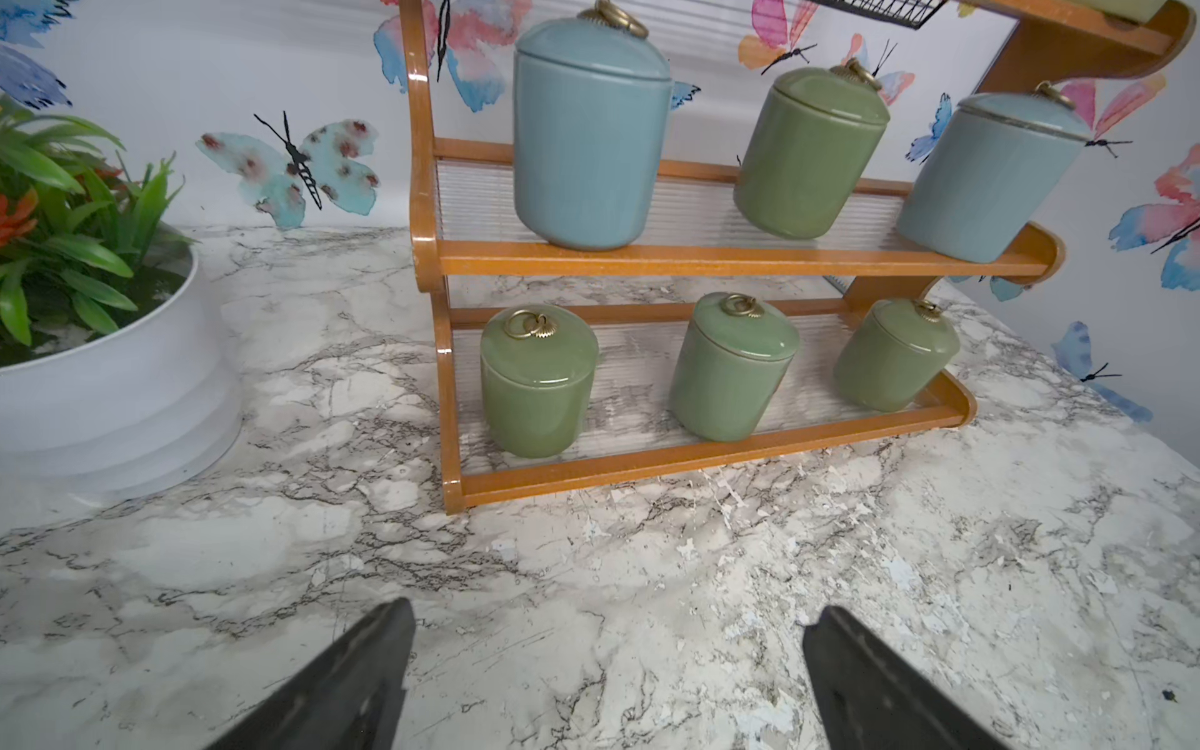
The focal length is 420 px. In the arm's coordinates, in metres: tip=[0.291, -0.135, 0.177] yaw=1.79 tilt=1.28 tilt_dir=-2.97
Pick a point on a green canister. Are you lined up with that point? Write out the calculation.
Green canister: at (739, 339)
Where the gripper would land, going straight down: (546, 748)
Offset right in the picture: about 0.102 m
Offset up in the picture: about 0.191 m
Picture right, in the arm's axes = (cos(yaw), sin(yaw)) = (cos(1.79), sin(1.79)) = (-0.217, 0.976)
Picture up, in the arm's axes = (-sin(yaw), cos(yaw)) = (-0.976, -0.217)
Move = offset right * picture right + offset up * picture up = 0.102 * (-0.217, 0.976) + 0.191 * (-0.976, -0.217) = (-0.209, 0.058) m
New position = tip + move = (0.291, -0.135) + (-0.209, 0.058) = (0.082, -0.077) m
Length of the move = sqrt((-0.209)^2 + 0.058^2) = 0.217 m
Lined up (within 0.02 m)? 0.217 >= 0.02, so no
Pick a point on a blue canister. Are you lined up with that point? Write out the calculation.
Blue canister: at (589, 71)
Where the gripper would land, going straight down: (546, 748)
Offset right in the picture: about -0.020 m (measured parallel to the ground, though from here the point appears right of the landing spot)
Offset up in the picture: about 0.169 m
Picture right, in the arm's axes = (cos(yaw), sin(yaw)) = (cos(1.79), sin(1.79)) = (-0.217, 0.976)
Picture up, in the arm's axes = (-sin(yaw), cos(yaw)) = (-0.976, -0.217)
Move = offset right * picture right + offset up * picture up = -0.020 * (-0.217, 0.976) + 0.169 * (-0.976, -0.217) = (-0.161, -0.056) m
New position = tip + move = (0.291, -0.135) + (-0.161, -0.056) = (0.130, -0.191) m
Length of the move = sqrt((-0.161)^2 + (-0.056)^2) = 0.170 m
Lined up (within 0.02 m)? 0.170 >= 0.02, so no
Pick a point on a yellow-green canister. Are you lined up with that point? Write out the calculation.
Yellow-green canister: at (902, 347)
Where the gripper would land, going straight down: (546, 748)
Offset right in the picture: about 0.266 m
Offset up in the picture: about 0.240 m
Picture right, in the arm's axes = (cos(yaw), sin(yaw)) = (cos(1.79), sin(1.79)) = (-0.217, 0.976)
Picture up, in the arm's axes = (-sin(yaw), cos(yaw)) = (-0.976, -0.217)
Move = offset right * picture right + offset up * picture up = 0.266 * (-0.217, 0.976) + 0.240 * (-0.976, -0.217) = (-0.292, 0.208) m
New position = tip + move = (0.291, -0.135) + (-0.292, 0.208) = (-0.001, 0.073) m
Length of the move = sqrt((-0.292)^2 + 0.208^2) = 0.359 m
Lined up (within 0.02 m)? 0.359 >= 0.02, so no
